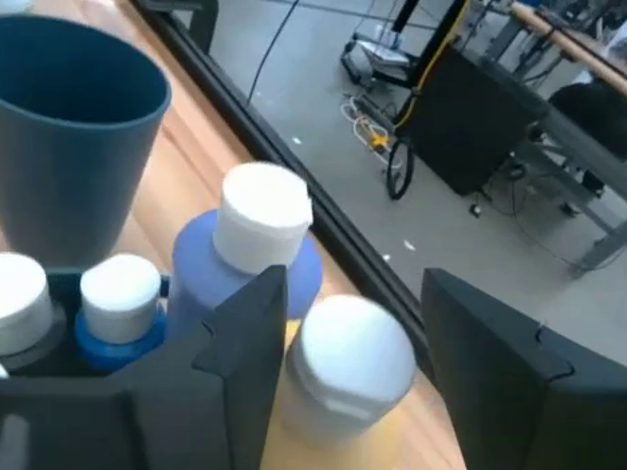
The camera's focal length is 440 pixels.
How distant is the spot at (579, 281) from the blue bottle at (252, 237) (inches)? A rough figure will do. About 102 inches.
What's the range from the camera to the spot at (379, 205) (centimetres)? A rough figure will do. Approximately 199 centimetres.
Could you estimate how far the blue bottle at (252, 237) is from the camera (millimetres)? Around 122 millimetres.
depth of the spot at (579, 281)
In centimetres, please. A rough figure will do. Roughly 226 centimetres.
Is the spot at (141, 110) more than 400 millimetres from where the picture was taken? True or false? False.
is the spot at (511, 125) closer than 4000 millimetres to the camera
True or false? True.
